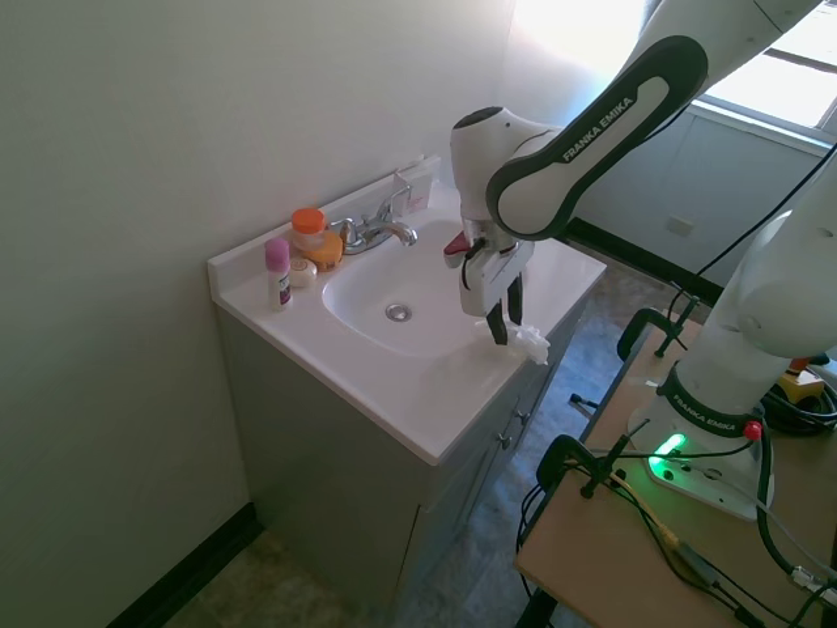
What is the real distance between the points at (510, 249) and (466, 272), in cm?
9.1
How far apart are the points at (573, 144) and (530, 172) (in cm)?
5.2
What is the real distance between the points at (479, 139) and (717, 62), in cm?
26.1
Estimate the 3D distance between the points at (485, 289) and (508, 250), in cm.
7.1
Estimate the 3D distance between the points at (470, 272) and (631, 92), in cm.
29.2
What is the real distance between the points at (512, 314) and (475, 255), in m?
0.195
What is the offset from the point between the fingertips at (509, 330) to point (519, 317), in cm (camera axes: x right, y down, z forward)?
1.9, -2.1, 1.0
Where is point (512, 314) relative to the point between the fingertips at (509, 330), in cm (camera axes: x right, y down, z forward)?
0.7, -2.6, 1.6
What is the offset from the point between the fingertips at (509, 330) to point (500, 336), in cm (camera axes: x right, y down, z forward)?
-2.0, 0.9, -3.3
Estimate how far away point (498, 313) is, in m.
0.782
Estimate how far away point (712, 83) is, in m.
0.498
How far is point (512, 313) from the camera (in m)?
0.865
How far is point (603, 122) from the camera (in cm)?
51.4
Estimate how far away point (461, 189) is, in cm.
69.6
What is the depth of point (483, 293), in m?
0.713
